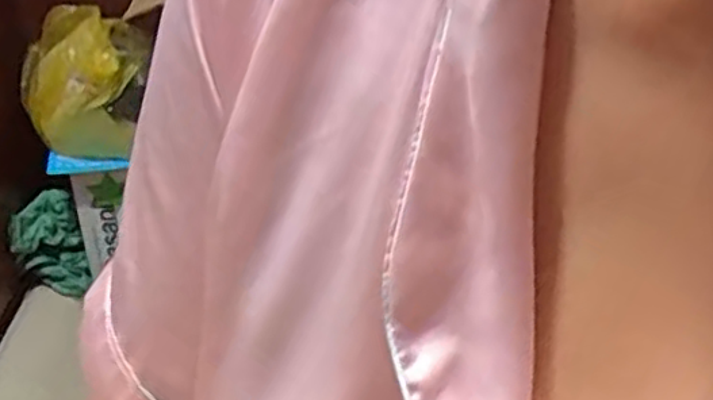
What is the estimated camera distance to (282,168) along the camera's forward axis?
0.740ft

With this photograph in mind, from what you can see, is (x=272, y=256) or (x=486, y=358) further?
(x=272, y=256)

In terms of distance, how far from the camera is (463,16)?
0.623 ft

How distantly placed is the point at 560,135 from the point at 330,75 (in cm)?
6.0

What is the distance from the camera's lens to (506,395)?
0.199 meters

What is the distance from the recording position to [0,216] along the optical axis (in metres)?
1.859

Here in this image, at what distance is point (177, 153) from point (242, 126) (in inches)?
1.64

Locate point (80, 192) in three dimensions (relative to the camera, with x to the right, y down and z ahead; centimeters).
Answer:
(-62.2, -2.0, 179.6)

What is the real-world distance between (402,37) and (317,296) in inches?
2.74

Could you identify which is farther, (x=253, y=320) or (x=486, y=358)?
(x=253, y=320)

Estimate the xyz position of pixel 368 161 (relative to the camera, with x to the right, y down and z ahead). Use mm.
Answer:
(3, -10, 216)

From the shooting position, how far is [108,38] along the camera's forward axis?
1635 mm

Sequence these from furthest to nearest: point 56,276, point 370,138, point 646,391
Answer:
point 56,276
point 370,138
point 646,391

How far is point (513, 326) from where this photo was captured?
0.198m

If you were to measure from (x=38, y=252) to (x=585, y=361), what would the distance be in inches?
74.16

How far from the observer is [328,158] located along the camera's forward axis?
8.68 inches

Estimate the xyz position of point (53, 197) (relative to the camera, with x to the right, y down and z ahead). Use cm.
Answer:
(-73.5, -0.9, 192.1)

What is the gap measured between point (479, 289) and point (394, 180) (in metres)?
0.033

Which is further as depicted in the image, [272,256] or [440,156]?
[272,256]

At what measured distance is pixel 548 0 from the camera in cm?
18.8

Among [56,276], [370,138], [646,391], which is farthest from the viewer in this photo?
[56,276]

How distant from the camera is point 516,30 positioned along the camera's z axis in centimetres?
18.7
